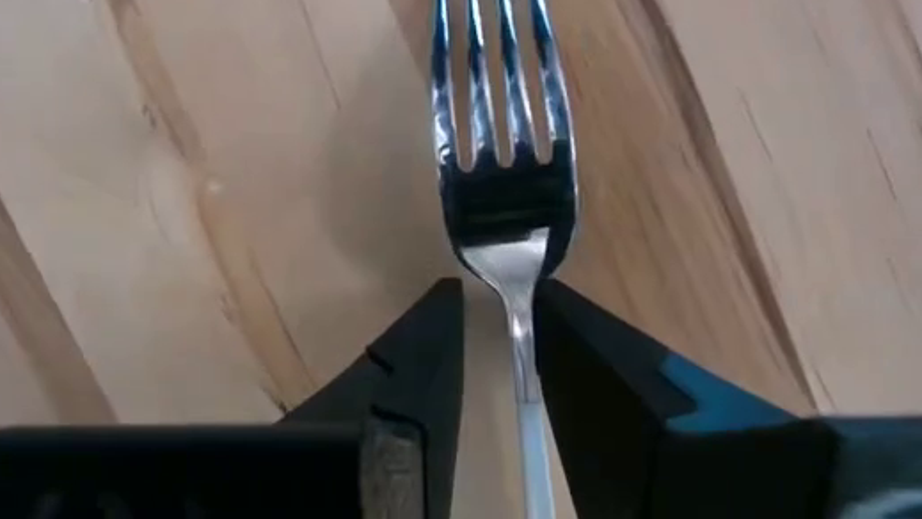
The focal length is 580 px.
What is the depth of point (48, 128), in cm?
10.1
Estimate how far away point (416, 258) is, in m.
0.10
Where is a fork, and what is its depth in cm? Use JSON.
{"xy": [507, 201], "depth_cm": 8.6}
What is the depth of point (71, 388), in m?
0.11
